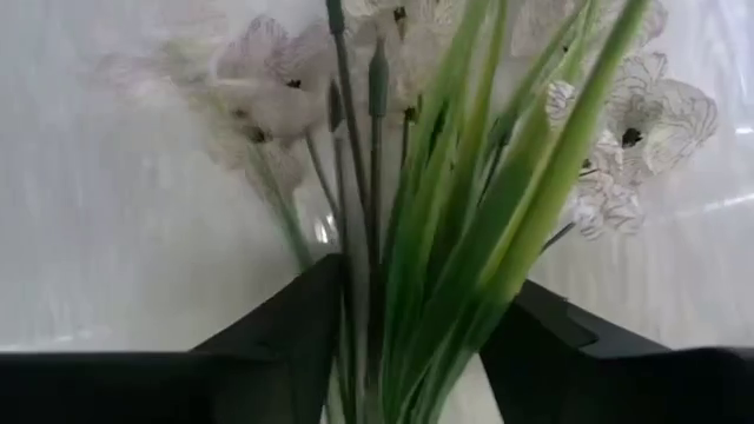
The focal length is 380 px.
Question for the scene: gripper goes 0.9 cm ahead in its facing direction — is the blossoms at 265,100 still beyond it? Yes
Does the ray from the fingers go within 2.7 cm of the blossoms at 265,100? No
